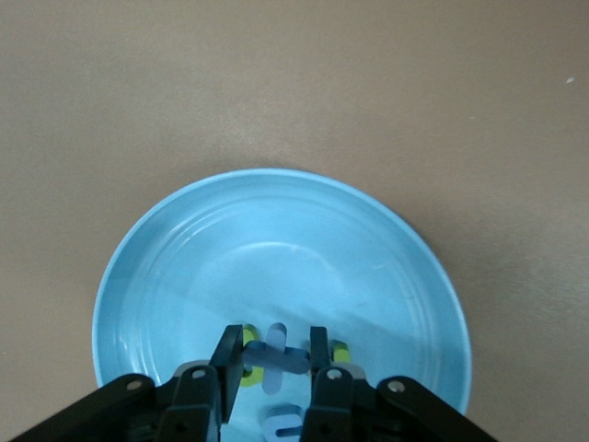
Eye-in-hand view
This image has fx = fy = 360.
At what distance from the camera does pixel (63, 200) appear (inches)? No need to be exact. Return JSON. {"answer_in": 9}
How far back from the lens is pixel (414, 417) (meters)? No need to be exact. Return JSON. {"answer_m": 0.10}
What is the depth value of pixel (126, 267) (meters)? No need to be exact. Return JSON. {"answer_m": 0.20}
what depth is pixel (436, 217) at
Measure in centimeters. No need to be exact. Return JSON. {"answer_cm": 19}
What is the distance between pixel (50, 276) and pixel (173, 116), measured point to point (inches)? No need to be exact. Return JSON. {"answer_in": 5}
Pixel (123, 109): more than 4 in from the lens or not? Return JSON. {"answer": true}
